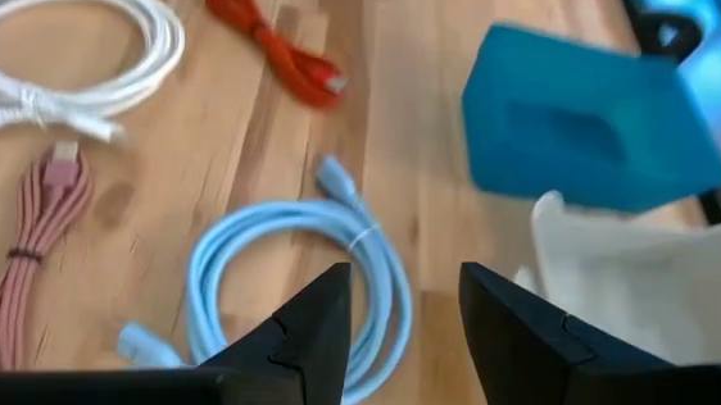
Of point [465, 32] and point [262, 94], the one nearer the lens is point [262, 94].
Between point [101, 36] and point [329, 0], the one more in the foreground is point [101, 36].
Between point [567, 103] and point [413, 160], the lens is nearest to point [413, 160].
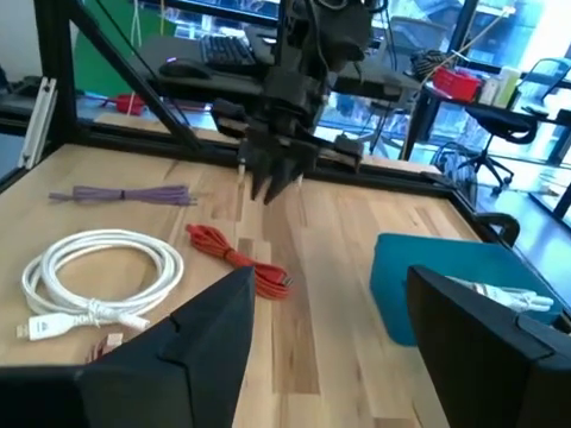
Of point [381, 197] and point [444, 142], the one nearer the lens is point [381, 197].
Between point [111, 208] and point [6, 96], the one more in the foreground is point [111, 208].
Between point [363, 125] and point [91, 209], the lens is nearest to point [91, 209].
